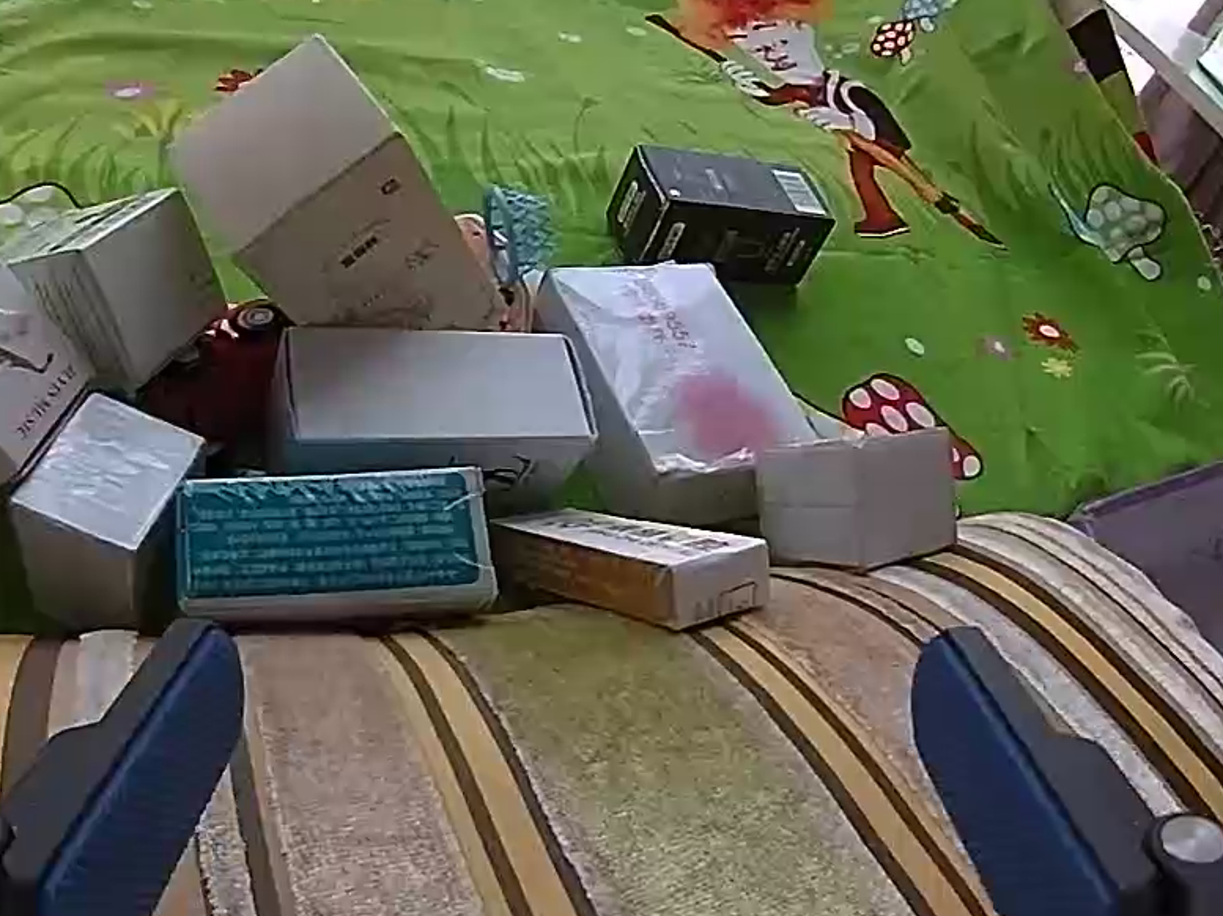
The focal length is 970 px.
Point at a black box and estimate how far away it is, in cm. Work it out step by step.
Position in the image: (718, 216)
Edges: (611, 195), (827, 238)
Apparent size = sqrt((827 - 611)**2 + (238 - 195)**2) = 220 px
True size ~ 9.3 cm
Distance = focal length * true size / apparent size = 970 * 9.3 / 220 = 41.0 cm
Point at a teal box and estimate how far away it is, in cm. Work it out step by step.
Position in the image: (332, 546)
Edges: (330, 476), (337, 623)
Apparent size = sqrt((337 - 330)**2 + (623 - 476)**2) = 147 px
True size ~ 3.2 cm
Distance = focal length * true size / apparent size = 970 * 3.2 / 147 = 21.1 cm
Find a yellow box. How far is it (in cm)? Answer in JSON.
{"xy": [631, 565], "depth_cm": 21.5}
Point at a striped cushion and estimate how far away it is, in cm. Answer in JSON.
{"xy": [435, 853], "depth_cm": 13.8}
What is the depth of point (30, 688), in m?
0.153
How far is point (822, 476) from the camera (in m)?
0.260
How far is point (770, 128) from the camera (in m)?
0.519
